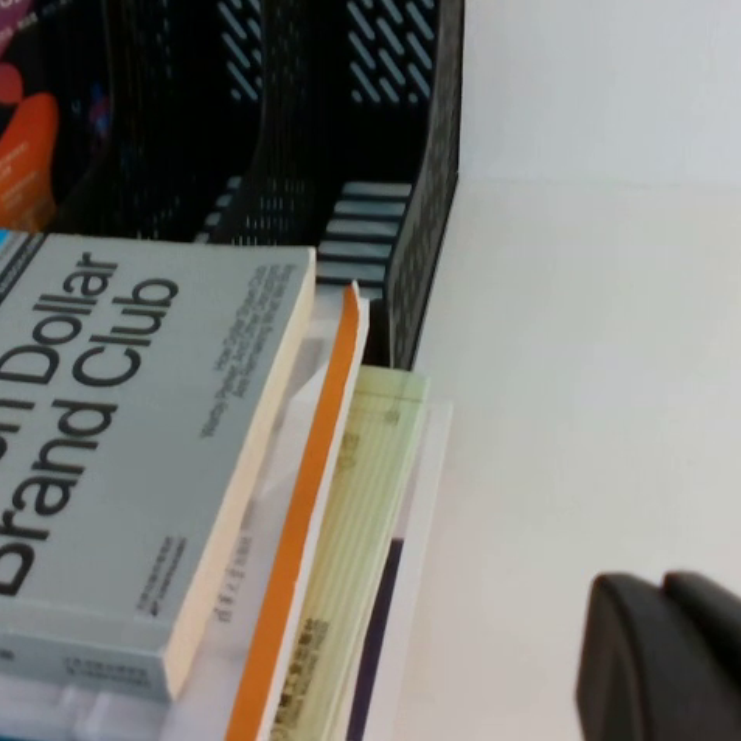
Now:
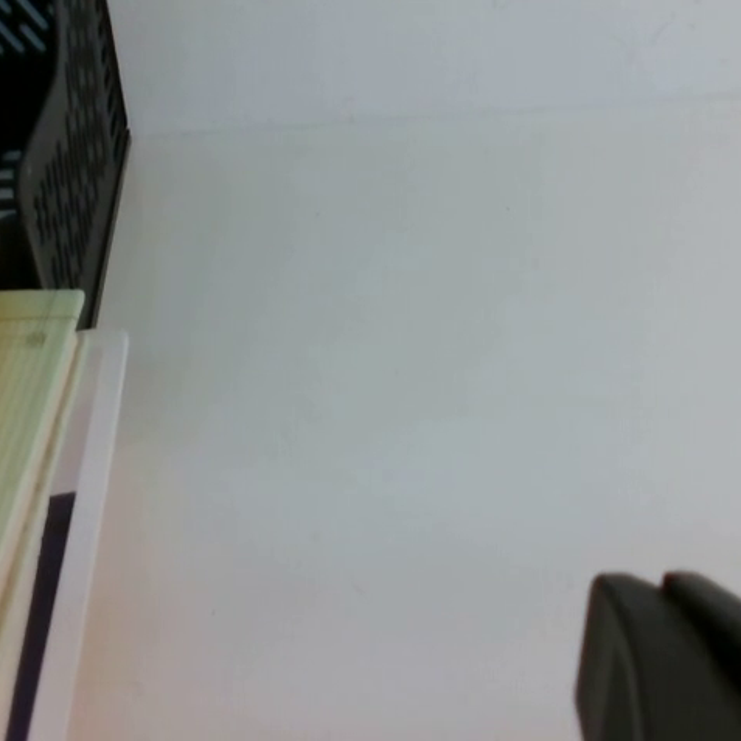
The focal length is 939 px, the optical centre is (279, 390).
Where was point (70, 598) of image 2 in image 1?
[396, 629]
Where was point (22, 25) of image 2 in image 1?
[382, 79]
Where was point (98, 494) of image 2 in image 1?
[421, 543]
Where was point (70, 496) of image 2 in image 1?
[400, 542]
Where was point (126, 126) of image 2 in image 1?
[457, 171]
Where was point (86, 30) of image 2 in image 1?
[444, 104]
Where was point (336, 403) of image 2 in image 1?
[623, 482]
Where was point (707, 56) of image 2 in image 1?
out of view
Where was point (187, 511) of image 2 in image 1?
[480, 558]
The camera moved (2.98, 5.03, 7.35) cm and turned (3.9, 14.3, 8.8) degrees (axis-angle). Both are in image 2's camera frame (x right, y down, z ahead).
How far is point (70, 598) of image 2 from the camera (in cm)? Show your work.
In image 1: (396, 629)
Lens distortion: small
Without the rotation = (396, 629) rotated by (-3.9, -14.3, -8.8) degrees = (202, 694)
Shift in x = 202 - 70 = 132 px
Pixels from centre = 202 - 279 = -77 px
Depth = (focal length * move right - pixels from centre * move ahead) / shift = (939 * 2.98 - (-77) * 7.35) / 132 = (2798.22 - (-565.95)) / 132 = 3364.17 / 132 = 25.5 cm
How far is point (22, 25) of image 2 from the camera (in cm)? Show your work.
In image 1: (382, 79)
Lens distortion: small
Without the rotation = (382, 79) rotated by (-3.9, -14.3, -8.8) degrees = (104, 152)
Shift in y = 152 - 25 = 127 px
Pixels from centre = 152 - 390 = -238 px
Depth = (focal length * move down - pixels from centre * move ahead) / shift = (939 * 5.03 - (-238) * 7.35) / 127 = (4723.17 - (-1749.3)) / 127 = 6472.47 / 127 = 51.0 cm
